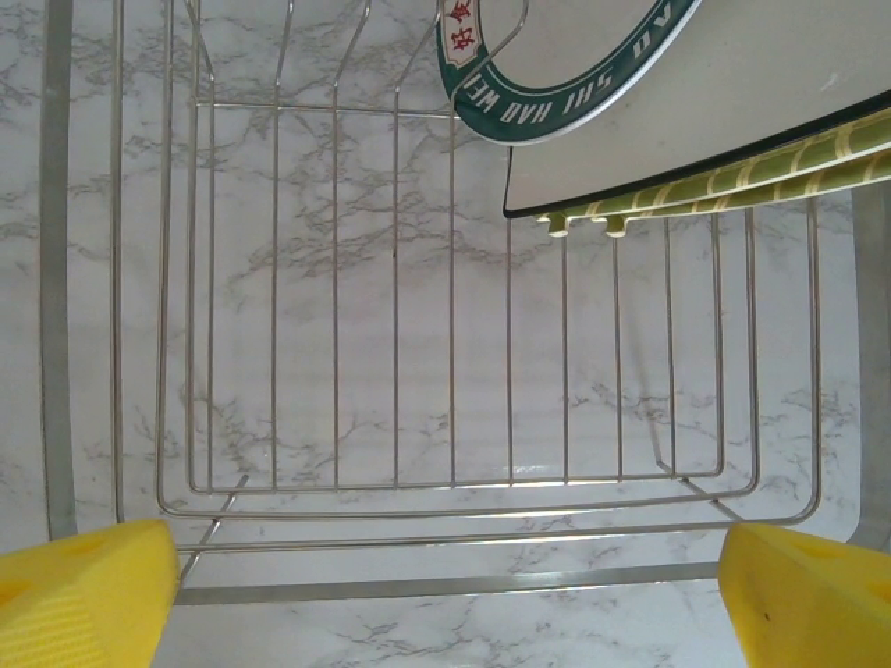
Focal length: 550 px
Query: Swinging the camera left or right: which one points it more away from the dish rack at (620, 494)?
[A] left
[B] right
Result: A
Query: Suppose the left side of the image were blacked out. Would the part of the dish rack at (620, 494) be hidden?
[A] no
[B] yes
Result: A
